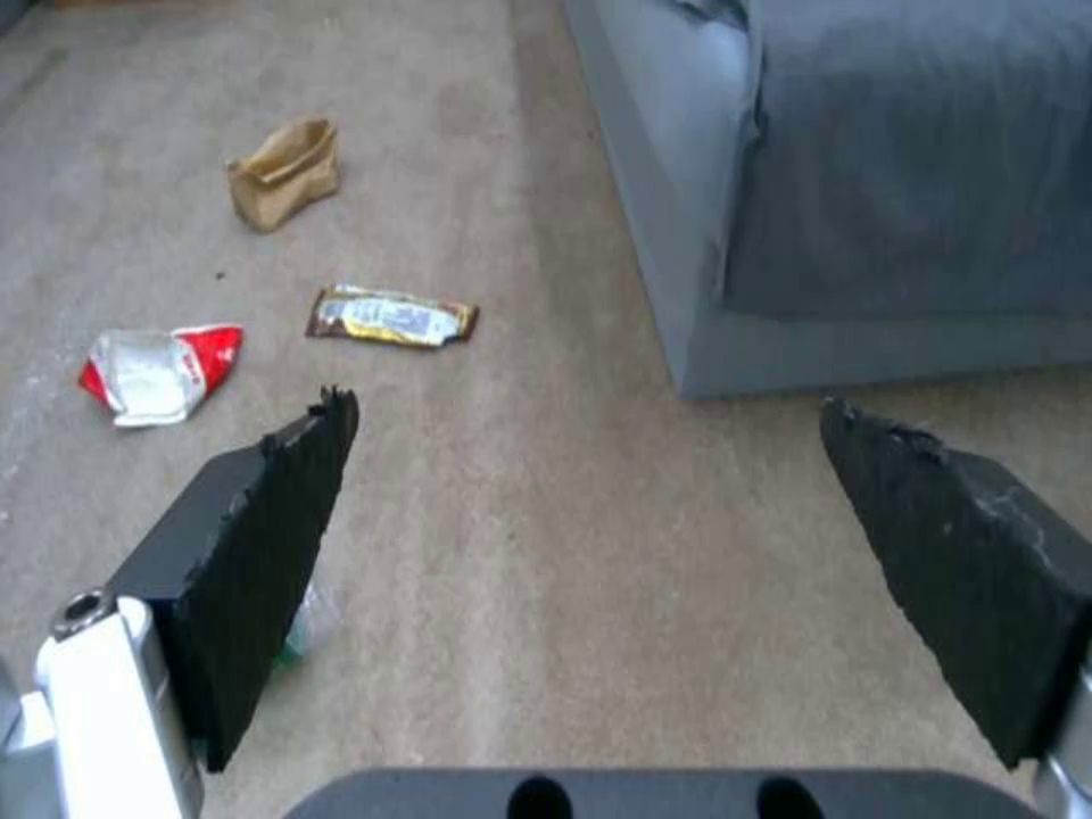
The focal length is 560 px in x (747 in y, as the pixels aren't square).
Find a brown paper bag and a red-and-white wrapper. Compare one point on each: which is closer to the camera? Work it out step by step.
Brown paper bag: pixel (290, 172), depth ≈ 82.1 cm
Red-and-white wrapper: pixel (149, 373), depth ≈ 60.8 cm
Compare the depths: 60.8 < 82.1
Closer to the camera: red-and-white wrapper
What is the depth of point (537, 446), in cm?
58.9
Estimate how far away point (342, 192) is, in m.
0.866
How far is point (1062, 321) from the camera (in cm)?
56.5
